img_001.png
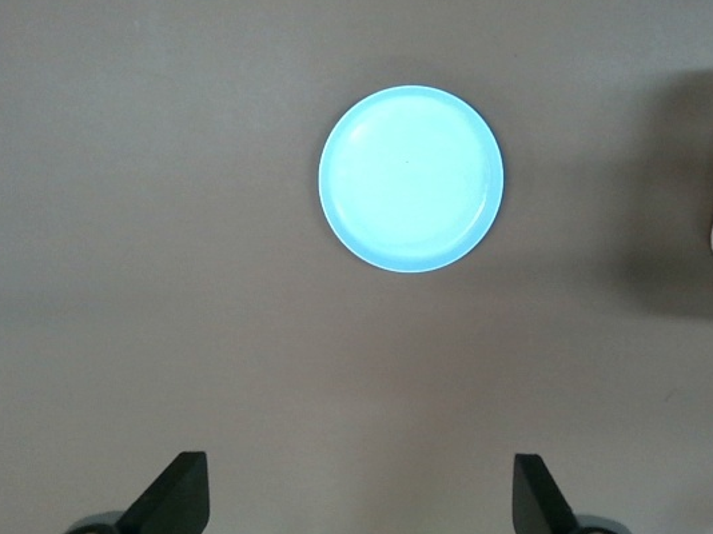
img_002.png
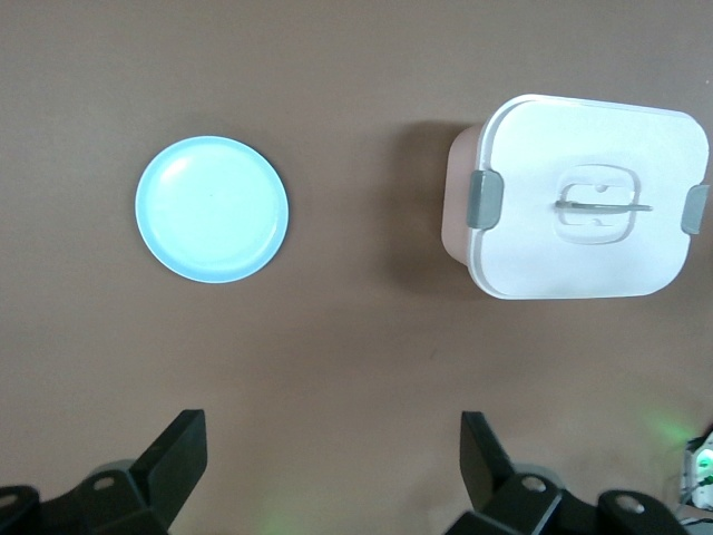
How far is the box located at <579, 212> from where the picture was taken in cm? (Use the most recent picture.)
The depth is 52.2 centimeters.
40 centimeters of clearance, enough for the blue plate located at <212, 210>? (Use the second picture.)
Yes.
